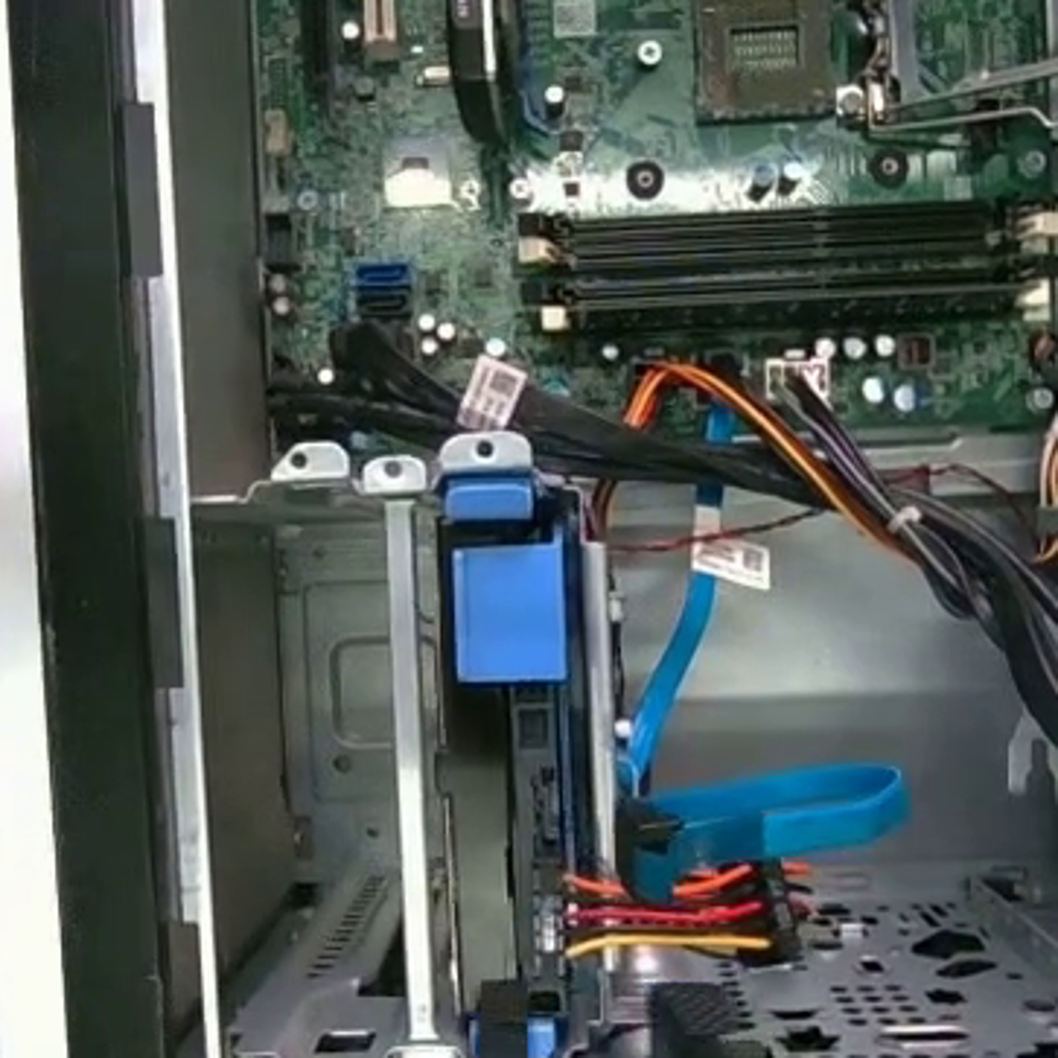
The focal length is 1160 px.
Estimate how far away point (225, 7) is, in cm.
33.2
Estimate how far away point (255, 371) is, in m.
0.342
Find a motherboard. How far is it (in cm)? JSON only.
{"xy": [596, 126], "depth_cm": 36.2}
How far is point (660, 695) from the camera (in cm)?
31.7
